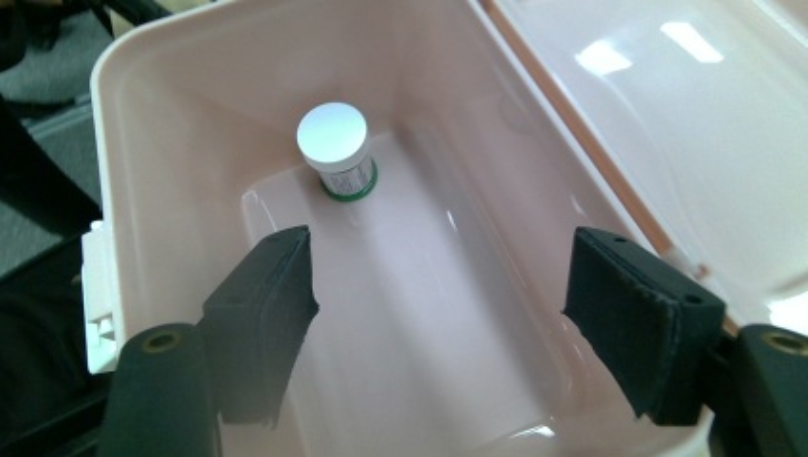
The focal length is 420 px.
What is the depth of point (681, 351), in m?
0.069
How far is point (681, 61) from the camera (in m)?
0.305
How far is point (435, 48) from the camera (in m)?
0.233
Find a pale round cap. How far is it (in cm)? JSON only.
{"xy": [332, 130], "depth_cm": 23.2}
